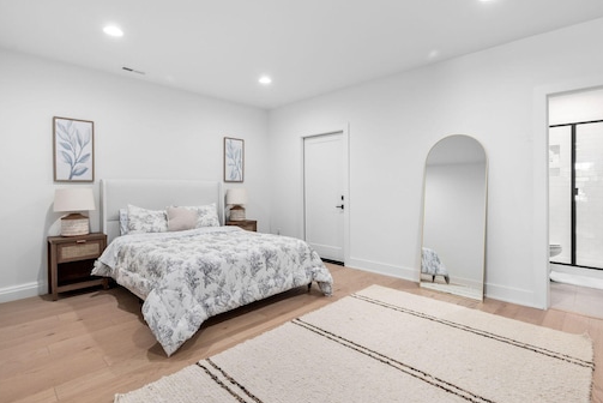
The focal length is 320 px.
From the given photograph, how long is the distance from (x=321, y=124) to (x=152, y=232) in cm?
284

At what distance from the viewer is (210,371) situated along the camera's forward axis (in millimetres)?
2023

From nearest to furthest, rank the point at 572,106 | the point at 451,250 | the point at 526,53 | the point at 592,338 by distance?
1. the point at 592,338
2. the point at 526,53
3. the point at 451,250
4. the point at 572,106

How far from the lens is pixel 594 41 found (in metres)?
2.74

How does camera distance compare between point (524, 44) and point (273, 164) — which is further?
point (273, 164)

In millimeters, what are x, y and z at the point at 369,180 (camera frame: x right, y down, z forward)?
(935, -289, 4395)

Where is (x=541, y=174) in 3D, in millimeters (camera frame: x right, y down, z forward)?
(2277, -258, 3042)

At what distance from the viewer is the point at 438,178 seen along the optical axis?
3762 millimetres

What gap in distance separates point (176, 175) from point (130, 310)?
2.12 m

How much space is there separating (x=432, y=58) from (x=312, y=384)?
3455 millimetres

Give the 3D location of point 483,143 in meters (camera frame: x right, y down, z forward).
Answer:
(1.95, -0.62, 3.41)

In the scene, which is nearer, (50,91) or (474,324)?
(474,324)

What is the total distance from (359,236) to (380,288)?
1.00m

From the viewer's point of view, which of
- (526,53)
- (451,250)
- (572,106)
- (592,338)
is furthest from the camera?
(572,106)

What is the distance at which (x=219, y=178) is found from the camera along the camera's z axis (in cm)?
518

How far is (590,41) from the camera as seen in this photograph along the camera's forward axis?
2757mm

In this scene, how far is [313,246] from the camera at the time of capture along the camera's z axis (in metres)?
5.35

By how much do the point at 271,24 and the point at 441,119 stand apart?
2167 millimetres

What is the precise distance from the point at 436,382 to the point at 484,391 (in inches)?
9.7

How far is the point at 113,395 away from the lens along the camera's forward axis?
182cm

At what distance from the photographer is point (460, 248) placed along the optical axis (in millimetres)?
3580

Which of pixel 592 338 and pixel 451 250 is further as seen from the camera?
pixel 451 250

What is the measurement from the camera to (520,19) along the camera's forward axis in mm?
2742
